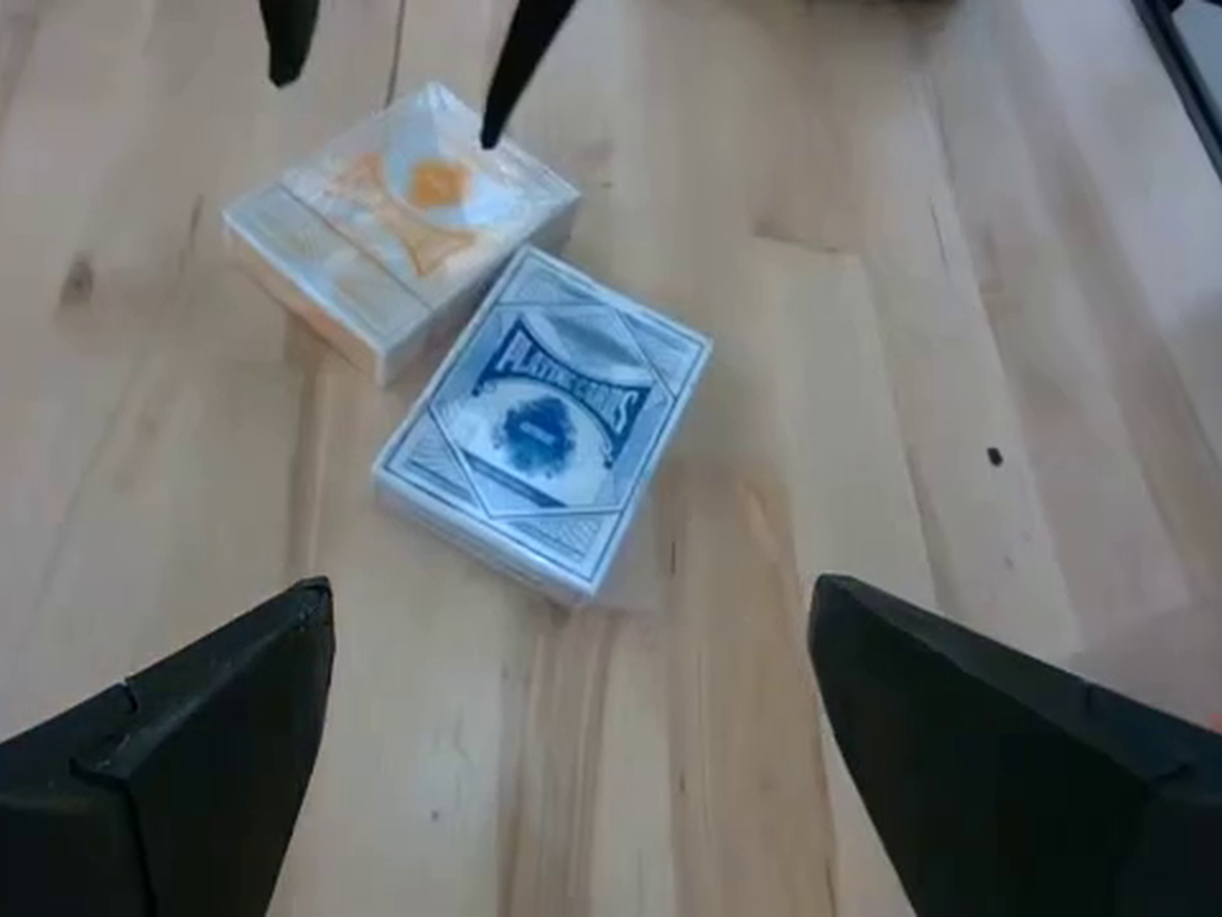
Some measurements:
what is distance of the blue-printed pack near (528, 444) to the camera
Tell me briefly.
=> Estimated at 222 millimeters.
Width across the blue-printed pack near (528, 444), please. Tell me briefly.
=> Probably around 64 millimeters.
